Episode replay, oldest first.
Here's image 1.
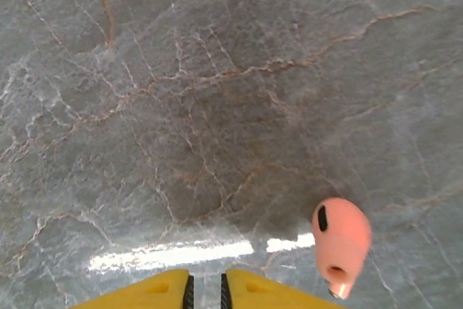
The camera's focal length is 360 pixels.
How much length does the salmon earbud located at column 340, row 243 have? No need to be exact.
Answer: 3 cm
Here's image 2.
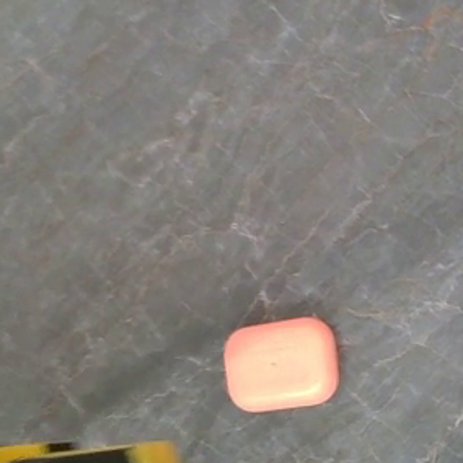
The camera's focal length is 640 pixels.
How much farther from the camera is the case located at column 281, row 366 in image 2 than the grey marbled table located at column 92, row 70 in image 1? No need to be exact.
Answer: 22 cm
